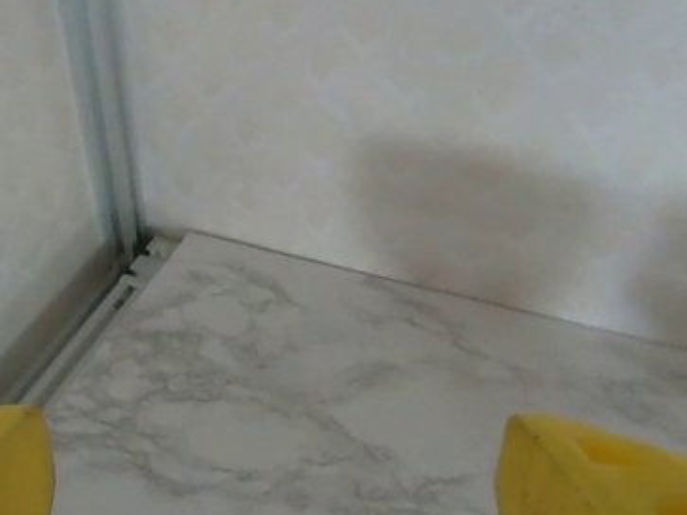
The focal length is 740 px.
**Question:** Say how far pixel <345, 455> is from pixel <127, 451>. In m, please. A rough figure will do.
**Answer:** 0.15m.

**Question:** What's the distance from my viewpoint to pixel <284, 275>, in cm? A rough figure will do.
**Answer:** 65cm.

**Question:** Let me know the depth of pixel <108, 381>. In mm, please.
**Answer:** 546mm.

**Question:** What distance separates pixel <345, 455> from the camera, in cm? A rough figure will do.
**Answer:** 51cm.

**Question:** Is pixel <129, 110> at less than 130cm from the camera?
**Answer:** Yep.

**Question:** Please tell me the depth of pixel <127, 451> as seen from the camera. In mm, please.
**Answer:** 502mm.

